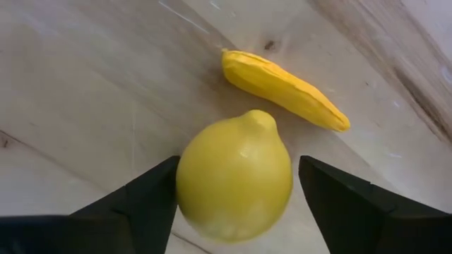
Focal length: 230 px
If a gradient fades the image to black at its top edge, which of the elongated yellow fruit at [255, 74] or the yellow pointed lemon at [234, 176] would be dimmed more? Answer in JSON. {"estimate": "the elongated yellow fruit"}
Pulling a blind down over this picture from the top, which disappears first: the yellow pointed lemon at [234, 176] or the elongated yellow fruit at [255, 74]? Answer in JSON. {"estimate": "the elongated yellow fruit"}
